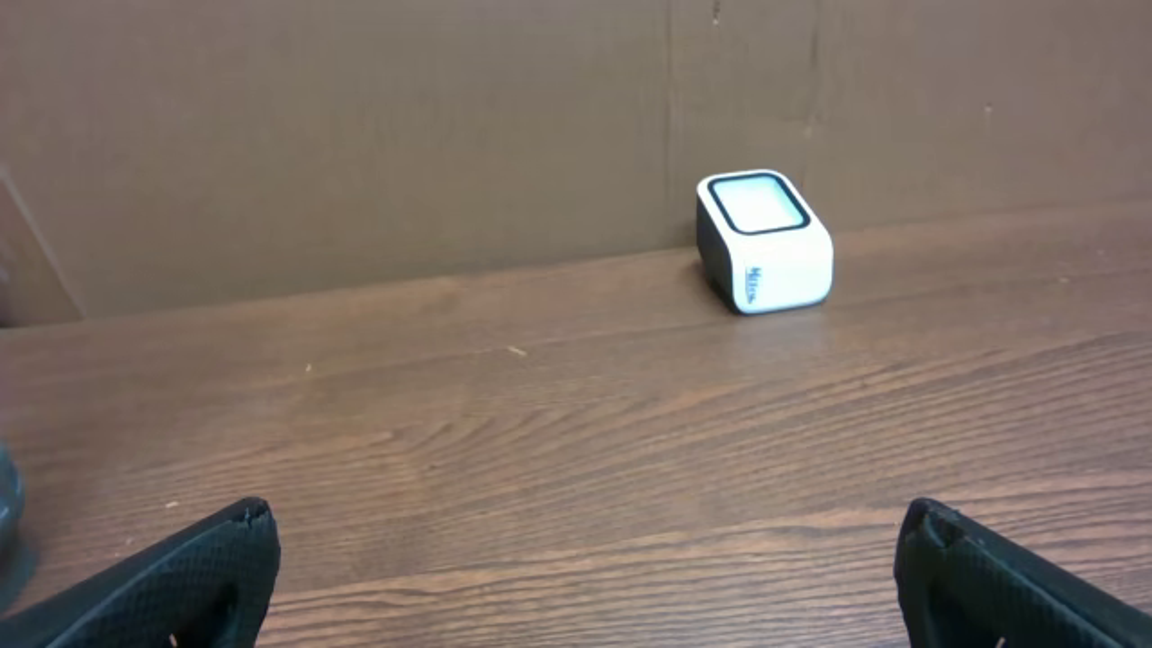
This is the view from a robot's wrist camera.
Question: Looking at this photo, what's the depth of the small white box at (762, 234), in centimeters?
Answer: About 48.8 cm

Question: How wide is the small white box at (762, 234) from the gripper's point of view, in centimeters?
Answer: About 10.8 cm

